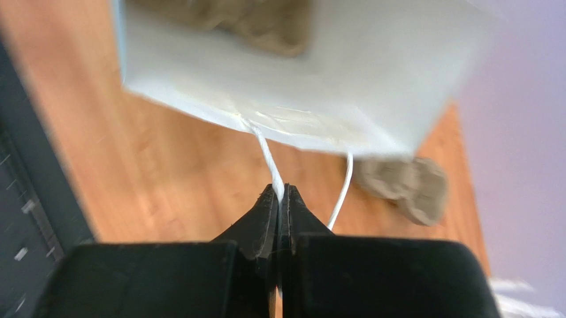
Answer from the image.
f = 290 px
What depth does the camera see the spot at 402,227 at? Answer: 0.540 metres.
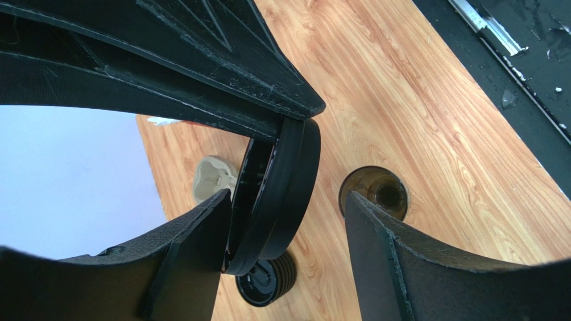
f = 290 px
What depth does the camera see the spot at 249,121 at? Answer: 0.103 metres.
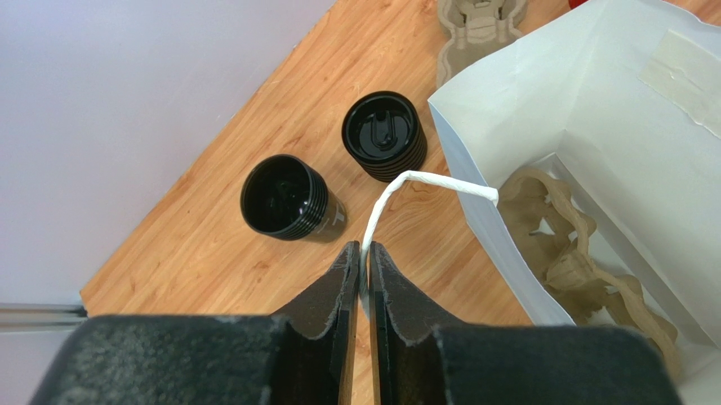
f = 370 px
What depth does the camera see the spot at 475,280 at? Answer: 0.418 metres.
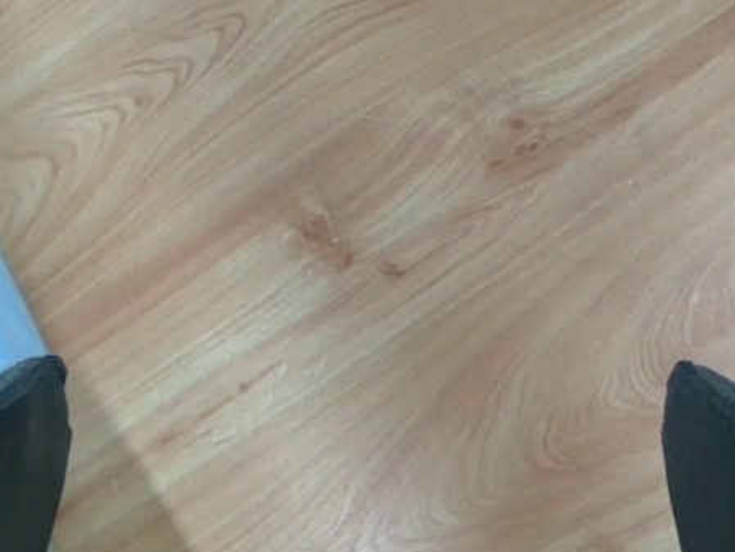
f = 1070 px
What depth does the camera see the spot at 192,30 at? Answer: 0.453 metres.
